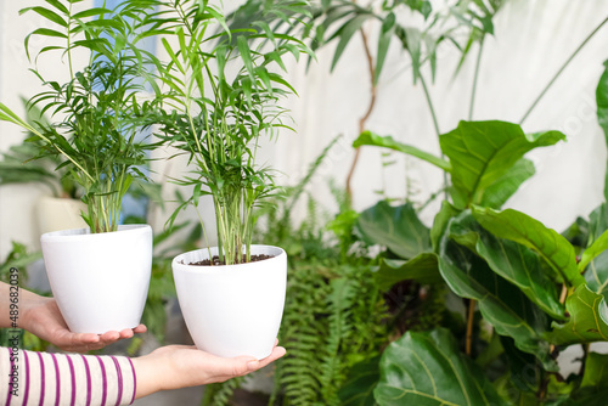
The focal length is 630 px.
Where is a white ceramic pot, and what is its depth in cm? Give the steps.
Position in the image: (232, 302)
Edge pixels: (175, 286), (282, 315)
Apparent span = sqrt((282 - 175)^2 + (315 - 286)^2) = 111 px
True span: about 11.1 cm
Depth = focal length * true span / apparent span = 630 * 11.1 / 111 = 63.0 cm
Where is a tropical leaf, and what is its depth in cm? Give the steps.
Position in the image: (491, 289)
Edge pixels: (446, 232), (551, 366)
Apparent span = sqrt((551 - 446)^2 + (366 - 232)^2) = 170 px
True span: about 28.5 cm
Depth = focal length * true span / apparent span = 630 * 28.5 / 170 = 105.6 cm
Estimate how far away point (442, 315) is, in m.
1.389
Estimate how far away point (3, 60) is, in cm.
77.4
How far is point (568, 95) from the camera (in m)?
1.496
